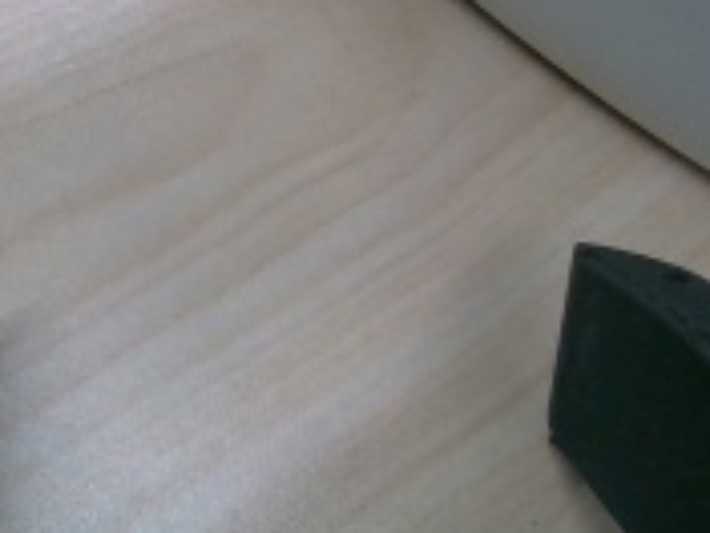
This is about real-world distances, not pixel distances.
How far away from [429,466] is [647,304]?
1.41 inches

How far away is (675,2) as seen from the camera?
0.140 m

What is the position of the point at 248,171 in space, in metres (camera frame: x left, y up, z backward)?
(0.016, 0.014, -0.127)

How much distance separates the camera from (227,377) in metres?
0.112

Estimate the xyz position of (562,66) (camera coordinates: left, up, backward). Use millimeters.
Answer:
(-32, 32, -149)

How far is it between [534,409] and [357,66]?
0.059 m

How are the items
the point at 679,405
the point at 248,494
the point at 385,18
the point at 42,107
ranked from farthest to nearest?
the point at 385,18 → the point at 42,107 → the point at 248,494 → the point at 679,405

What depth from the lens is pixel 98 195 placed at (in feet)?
0.395

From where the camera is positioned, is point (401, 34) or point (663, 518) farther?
point (401, 34)

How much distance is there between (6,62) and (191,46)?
0.029 metres

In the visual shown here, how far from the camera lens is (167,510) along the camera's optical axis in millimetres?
102

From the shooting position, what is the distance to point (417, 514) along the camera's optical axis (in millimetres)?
108

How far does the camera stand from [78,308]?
112 millimetres

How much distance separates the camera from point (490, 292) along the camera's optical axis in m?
0.125

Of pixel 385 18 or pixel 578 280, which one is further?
pixel 385 18

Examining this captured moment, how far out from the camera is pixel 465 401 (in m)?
0.116

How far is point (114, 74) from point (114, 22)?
0.011m

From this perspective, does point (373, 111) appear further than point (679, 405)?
Yes

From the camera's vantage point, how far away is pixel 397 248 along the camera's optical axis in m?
0.125

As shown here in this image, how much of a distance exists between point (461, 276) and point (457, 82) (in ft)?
0.113

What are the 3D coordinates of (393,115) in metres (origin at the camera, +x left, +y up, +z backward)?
(-0.005, 0.023, -0.137)

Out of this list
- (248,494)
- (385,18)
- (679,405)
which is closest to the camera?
(679,405)

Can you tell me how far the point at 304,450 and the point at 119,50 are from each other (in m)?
0.069
